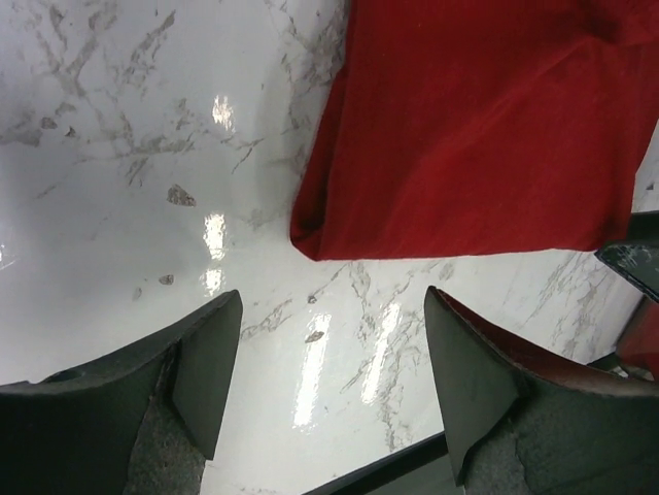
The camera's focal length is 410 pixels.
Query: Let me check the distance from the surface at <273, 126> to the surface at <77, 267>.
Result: Approximately 84 millimeters
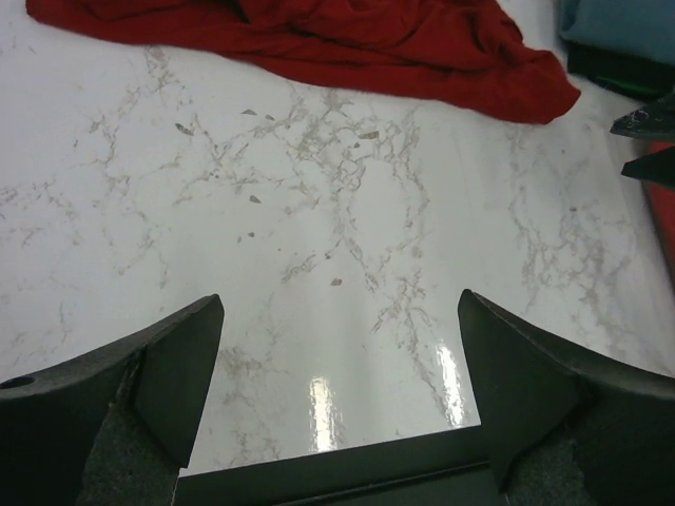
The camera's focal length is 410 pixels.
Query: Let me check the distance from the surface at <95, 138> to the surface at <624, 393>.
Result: Approximately 388 millimeters
